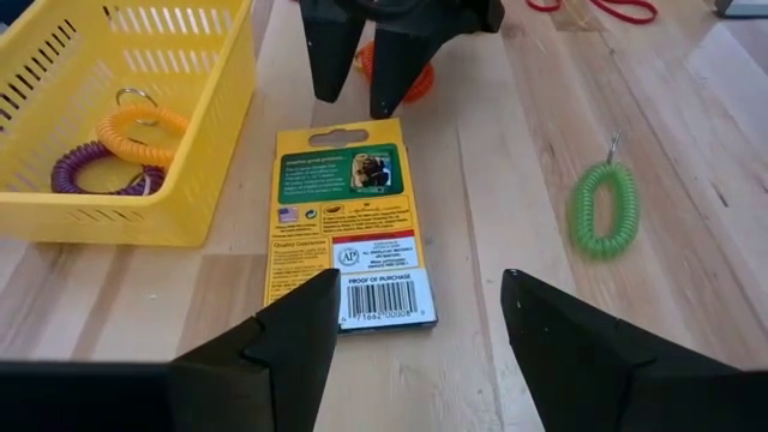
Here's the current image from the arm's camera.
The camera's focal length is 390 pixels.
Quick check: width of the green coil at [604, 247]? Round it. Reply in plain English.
Best guess: 4 centimeters.

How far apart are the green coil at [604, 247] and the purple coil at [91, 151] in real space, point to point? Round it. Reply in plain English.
Somewhere around 27 centimeters.

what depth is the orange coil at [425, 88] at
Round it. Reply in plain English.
I'd say 25 centimeters.

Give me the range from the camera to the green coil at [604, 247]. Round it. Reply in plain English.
About 19 centimeters from the camera.

